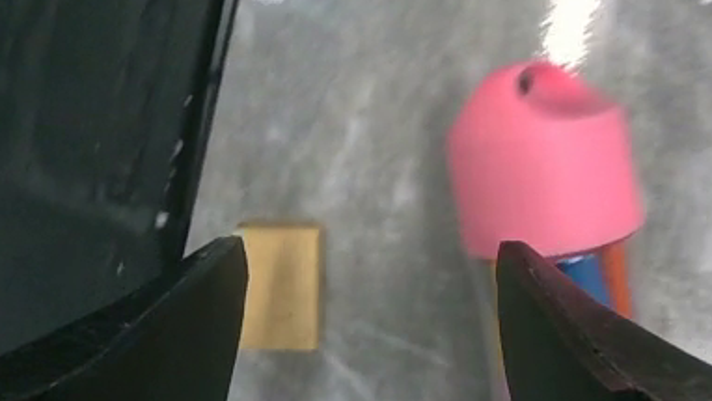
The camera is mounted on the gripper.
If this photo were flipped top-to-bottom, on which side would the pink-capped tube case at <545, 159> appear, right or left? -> right
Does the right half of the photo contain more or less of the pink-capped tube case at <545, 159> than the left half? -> more
